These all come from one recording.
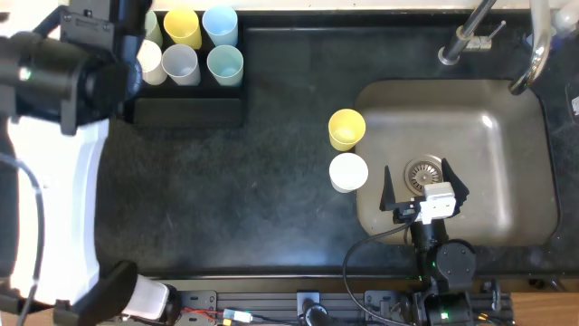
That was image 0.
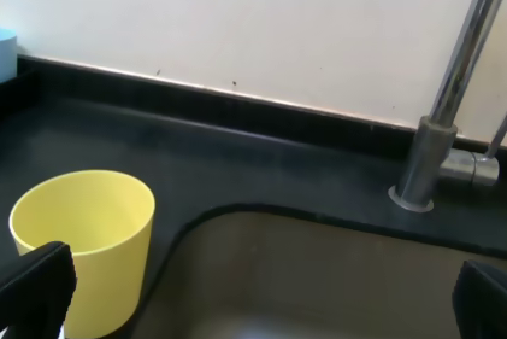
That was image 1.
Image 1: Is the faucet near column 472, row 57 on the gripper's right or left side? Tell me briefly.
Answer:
right
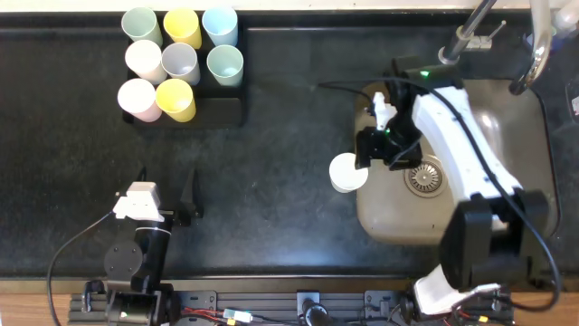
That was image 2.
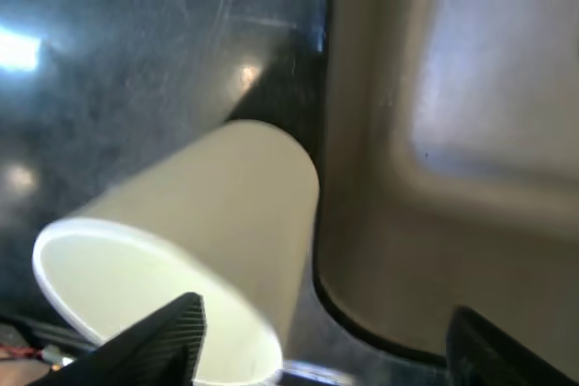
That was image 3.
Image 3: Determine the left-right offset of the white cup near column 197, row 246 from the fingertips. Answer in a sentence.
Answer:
I'd say 1.2 in left.
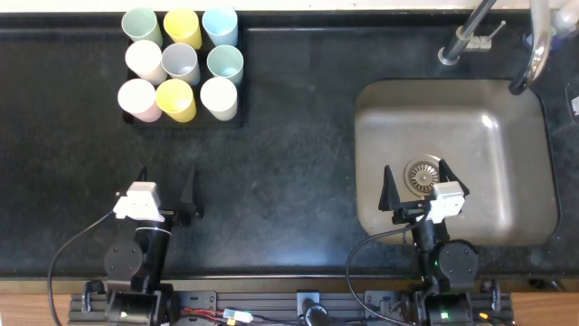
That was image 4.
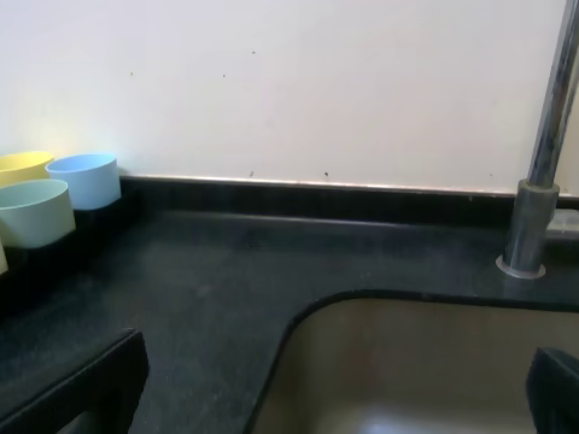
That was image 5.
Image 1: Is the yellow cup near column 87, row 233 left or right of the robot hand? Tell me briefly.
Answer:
Left!
